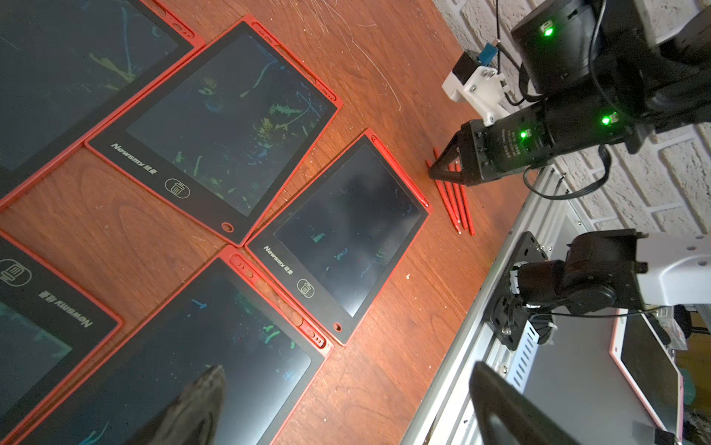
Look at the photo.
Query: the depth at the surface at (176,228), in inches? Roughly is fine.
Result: Approximately 9 in.
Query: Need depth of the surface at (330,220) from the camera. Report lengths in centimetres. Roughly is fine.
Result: Approximately 28 cm.
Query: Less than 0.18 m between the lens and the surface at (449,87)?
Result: No.
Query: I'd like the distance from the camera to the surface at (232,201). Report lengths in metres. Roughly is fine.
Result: Approximately 0.24 m.
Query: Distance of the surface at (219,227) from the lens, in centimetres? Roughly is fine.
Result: Approximately 23 cm.
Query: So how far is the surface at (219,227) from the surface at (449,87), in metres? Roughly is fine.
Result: Approximately 0.31 m.
